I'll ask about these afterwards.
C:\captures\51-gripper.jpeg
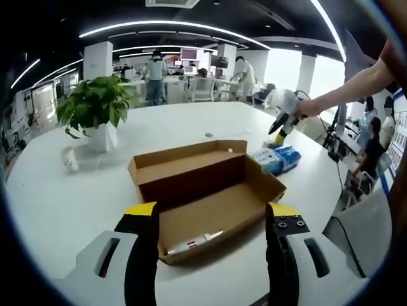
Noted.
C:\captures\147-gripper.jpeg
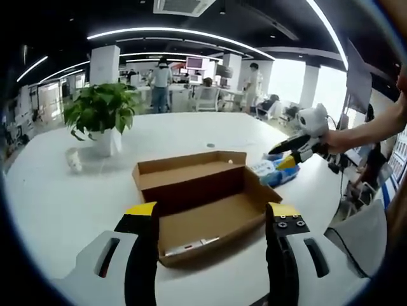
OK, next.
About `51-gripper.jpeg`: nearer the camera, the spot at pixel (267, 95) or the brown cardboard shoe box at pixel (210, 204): brown cardboard shoe box at pixel (210, 204)
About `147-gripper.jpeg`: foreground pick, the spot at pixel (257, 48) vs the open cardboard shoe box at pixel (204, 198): open cardboard shoe box at pixel (204, 198)
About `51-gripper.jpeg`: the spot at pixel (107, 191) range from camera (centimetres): 29
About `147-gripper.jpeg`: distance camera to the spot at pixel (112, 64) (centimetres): 313
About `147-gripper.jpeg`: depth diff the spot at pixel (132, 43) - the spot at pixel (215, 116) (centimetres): 248
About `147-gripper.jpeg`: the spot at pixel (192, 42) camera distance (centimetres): 431
